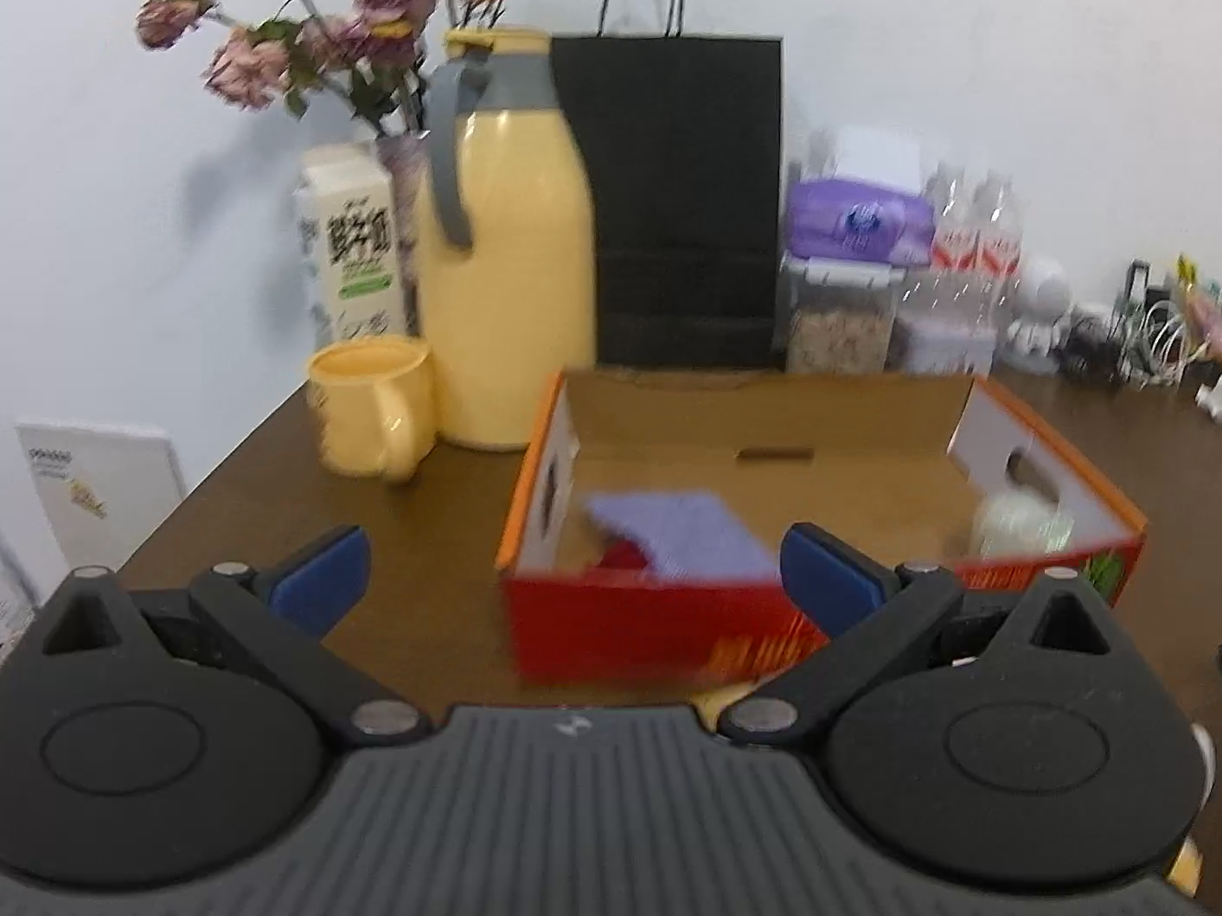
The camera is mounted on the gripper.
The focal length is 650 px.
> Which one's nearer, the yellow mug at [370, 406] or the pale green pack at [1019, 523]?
pale green pack
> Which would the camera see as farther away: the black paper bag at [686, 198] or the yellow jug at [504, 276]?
black paper bag
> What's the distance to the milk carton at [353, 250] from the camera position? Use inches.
21.1
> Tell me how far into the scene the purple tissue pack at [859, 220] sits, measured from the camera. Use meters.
0.526
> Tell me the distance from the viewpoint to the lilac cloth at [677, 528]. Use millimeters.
367
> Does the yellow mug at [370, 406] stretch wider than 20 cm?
no
